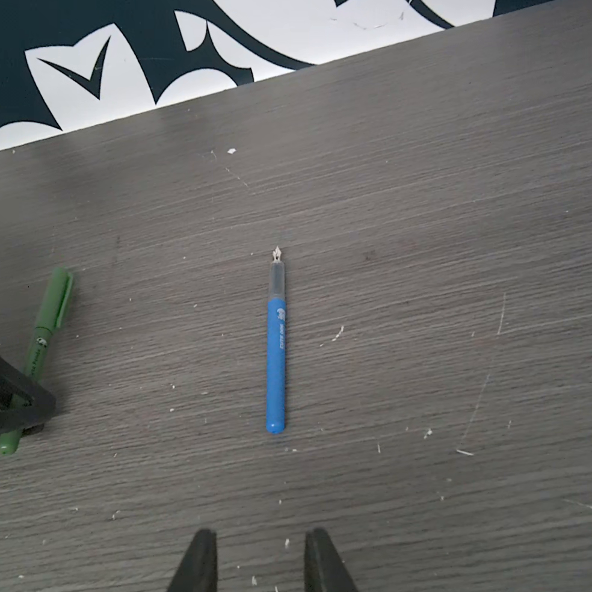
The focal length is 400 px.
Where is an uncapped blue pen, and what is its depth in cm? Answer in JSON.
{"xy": [275, 352], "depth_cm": 24.1}
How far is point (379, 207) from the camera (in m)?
0.300
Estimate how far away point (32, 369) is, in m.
0.273
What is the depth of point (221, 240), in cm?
31.7
